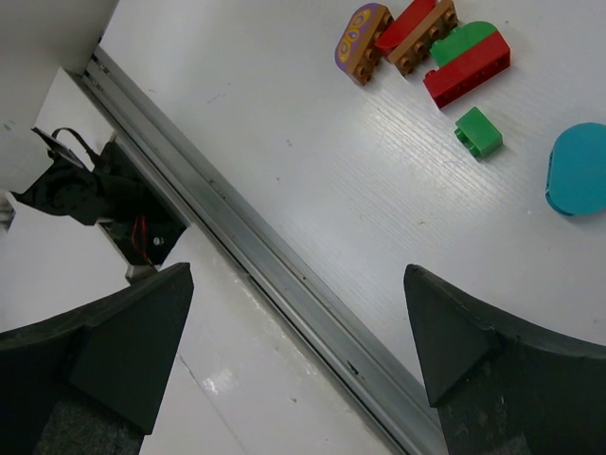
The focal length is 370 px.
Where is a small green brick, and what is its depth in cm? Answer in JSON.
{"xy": [476, 133], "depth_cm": 28.4}
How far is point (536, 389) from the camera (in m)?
0.061
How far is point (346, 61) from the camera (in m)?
0.338
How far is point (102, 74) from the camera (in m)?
0.590
